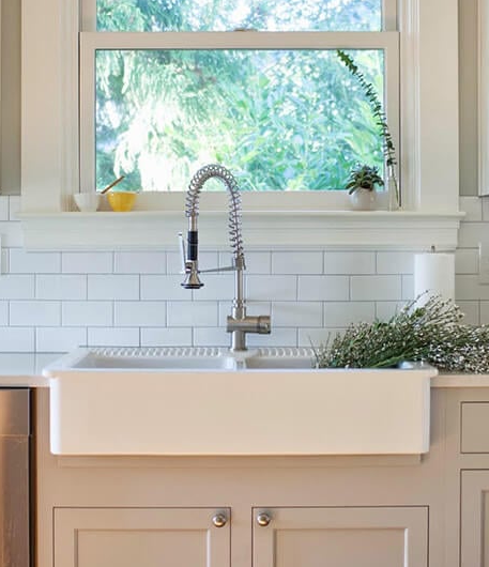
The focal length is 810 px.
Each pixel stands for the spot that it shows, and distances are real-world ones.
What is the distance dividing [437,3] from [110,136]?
42.2 inches

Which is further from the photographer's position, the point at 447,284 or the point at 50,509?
the point at 447,284

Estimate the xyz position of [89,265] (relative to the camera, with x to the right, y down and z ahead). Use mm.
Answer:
(-473, -54, 2468)

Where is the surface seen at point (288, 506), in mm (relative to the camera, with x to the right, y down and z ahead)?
(104, 529, 1918)

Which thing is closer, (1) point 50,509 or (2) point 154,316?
(1) point 50,509

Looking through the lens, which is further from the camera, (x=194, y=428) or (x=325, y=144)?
(x=325, y=144)

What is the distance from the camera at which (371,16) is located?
8.30 feet

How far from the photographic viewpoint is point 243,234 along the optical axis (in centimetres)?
242

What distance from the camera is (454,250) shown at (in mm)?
2458

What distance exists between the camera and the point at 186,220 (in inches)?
93.8

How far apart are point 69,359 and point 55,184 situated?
64 centimetres

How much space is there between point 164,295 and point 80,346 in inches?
11.5

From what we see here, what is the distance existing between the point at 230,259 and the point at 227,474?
2.52 ft

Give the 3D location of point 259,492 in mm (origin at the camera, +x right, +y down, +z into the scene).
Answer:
(36, 496, 1917)

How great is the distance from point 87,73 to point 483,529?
1.72 metres

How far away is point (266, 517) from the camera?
191cm

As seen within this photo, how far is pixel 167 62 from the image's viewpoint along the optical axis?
2.52m

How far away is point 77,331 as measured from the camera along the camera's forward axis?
2.47m

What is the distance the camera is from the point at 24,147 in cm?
241

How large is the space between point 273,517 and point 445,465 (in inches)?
16.9

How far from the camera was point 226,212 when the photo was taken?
243cm
